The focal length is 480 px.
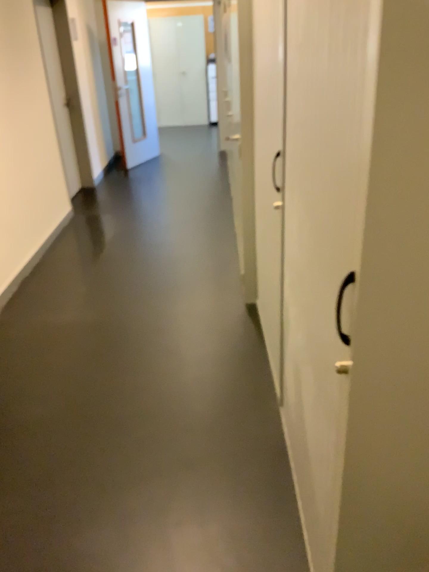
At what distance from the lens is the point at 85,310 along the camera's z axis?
123 inches

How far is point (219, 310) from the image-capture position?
3.04 metres

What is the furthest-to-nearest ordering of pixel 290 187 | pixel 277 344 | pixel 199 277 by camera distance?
pixel 199 277, pixel 277 344, pixel 290 187

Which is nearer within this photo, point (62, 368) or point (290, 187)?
point (290, 187)

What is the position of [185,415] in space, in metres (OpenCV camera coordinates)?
(-0.13, 0.62, 2.20)

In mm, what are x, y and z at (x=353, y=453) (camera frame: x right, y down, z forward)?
(282, 352, 980)

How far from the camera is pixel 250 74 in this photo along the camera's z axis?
2096mm

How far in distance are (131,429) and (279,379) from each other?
2.39 feet

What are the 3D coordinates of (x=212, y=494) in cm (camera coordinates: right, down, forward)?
(0, 80, 181)

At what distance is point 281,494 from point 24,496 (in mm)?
978

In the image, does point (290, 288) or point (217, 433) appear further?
point (217, 433)

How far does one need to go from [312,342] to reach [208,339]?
5.08 ft

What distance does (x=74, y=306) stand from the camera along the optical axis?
319cm

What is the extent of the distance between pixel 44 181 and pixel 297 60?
10.9 ft

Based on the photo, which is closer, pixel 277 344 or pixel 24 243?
pixel 277 344

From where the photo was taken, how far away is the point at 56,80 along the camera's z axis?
4.52 meters

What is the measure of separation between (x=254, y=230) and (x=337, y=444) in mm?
1896

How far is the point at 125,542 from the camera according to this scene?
1.65 metres

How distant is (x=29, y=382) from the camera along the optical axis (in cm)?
249

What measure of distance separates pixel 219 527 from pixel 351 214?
1.30 meters

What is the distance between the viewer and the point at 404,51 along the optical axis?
66cm

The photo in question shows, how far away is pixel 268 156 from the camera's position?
2.36 meters

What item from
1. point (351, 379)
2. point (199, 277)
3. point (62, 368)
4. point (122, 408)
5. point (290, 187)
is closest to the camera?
point (351, 379)
